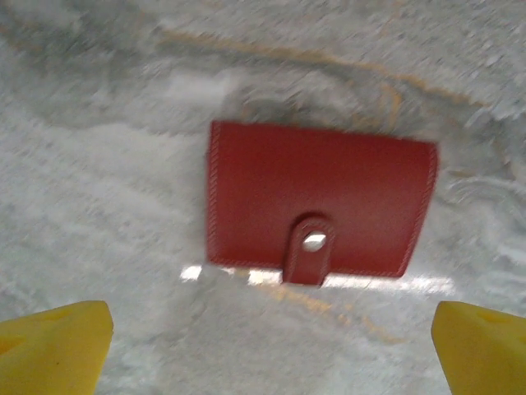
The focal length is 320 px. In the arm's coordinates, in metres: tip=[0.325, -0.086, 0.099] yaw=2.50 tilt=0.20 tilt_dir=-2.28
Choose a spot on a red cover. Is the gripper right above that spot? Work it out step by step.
Red cover: at (311, 203)
Spot straight below the gripper: (269, 236)
Error right in the picture ≈ 0.019 m
Error up in the picture ≈ 0.017 m
Picture right, in the arm's axes = (cos(yaw), sin(yaw)) = (cos(2.50), sin(2.50)) = (-0.801, 0.598)
Picture up, in the arm's axes = (-sin(yaw), cos(yaw)) = (-0.598, -0.801)
Move = error right × picture right + error up × picture up = 0.019 × (-0.801, 0.598) + 0.017 × (-0.598, -0.801) = (-0.025, -0.002) m
Goal = tip + move = (0.325, -0.086) + (-0.025, -0.002) = (0.300, -0.088) m
Distance to move = √((-0.025)² + (-0.002)²) = 0.025 m
Lined up (within 0.02 m)? 0.025 ≥ 0.02, so no
